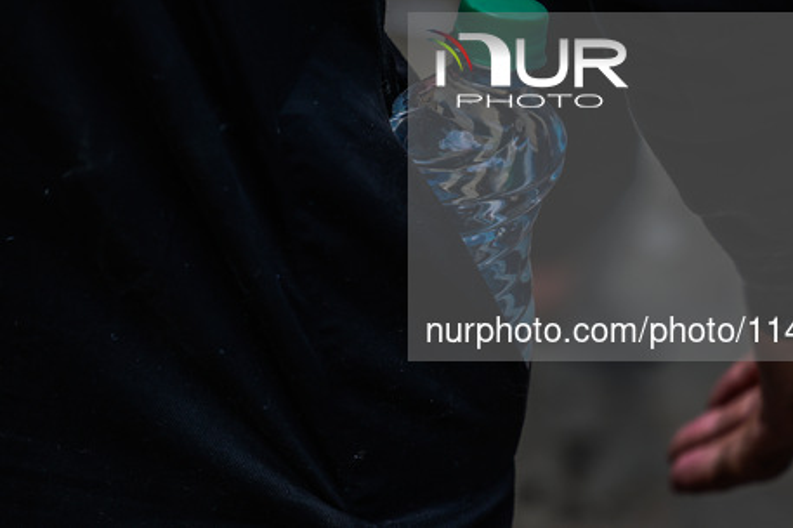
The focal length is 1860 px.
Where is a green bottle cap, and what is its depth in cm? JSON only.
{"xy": [504, 25], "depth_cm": 59.5}
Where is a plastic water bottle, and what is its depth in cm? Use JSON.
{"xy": [488, 146], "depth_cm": 68.2}
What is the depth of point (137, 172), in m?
0.531
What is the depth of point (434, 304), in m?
0.570
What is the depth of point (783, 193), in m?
0.590
